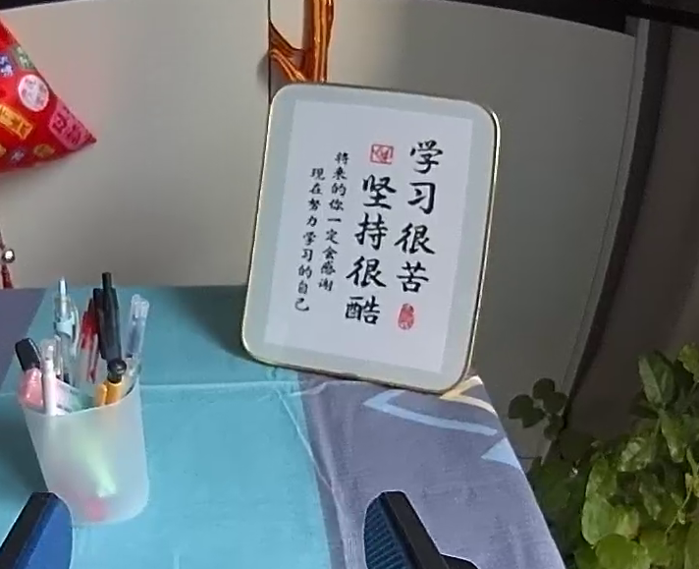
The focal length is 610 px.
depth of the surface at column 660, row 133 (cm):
85
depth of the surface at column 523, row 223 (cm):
88
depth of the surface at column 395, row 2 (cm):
72
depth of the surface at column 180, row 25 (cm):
69
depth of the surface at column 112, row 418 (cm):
30
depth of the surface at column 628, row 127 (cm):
83
